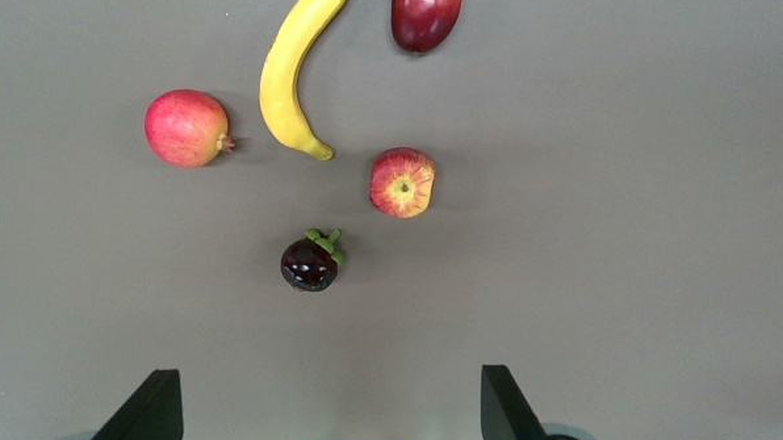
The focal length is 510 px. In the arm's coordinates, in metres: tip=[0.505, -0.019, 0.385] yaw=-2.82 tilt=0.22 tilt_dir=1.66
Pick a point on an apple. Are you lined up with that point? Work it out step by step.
Apple: at (402, 183)
Spot straight below the gripper: (376, 132)
Gap right in the image ≈ 0.027 m
Gap up in the image ≈ -0.039 m
Image right, in the arm's axes = (cos(yaw), sin(yaw)) = (cos(-2.82), sin(-2.82)) = (-0.949, -0.316)
Image up, in the arm's axes = (-sin(yaw), cos(yaw)) = (0.316, -0.949)
Move = gap right × image right + gap up × image up = 0.027 × (-0.949, -0.316) + (-0.039) × (0.316, -0.949) = (-0.038, 0.028) m
Goal = tip + move = (0.505, -0.019) + (-0.038, 0.028) = (0.467, 0.009) m
Distance to move = √((-0.038)² + 0.028²) = 0.047 m
Lined up (within 0.02 m)? 0.047 ≥ 0.02, so no
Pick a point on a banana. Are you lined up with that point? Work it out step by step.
Banana: at (294, 63)
Spot straight below the gripper: (376, 132)
Gap right in the image ≈ -0.076 m
Gap up in the image ≈ 0.075 m
Image right, in the arm's axes = (cos(yaw), sin(yaw)) = (cos(-2.82), sin(-2.82)) = (-0.949, -0.316)
Image up, in the arm's axes = (-sin(yaw), cos(yaw)) = (0.316, -0.949)
Move = gap right × image right + gap up × image up = -0.076 × (-0.949, -0.316) + 0.075 × (0.316, -0.949) = (0.096, -0.047) m
Goal = tip + move = (0.505, -0.019) + (0.096, -0.047) = (0.601, -0.066) m
Distance to move = √(0.096² + (-0.047)²) = 0.107 m
Lined up (within 0.02 m)? 0.107 ≥ 0.02, so no
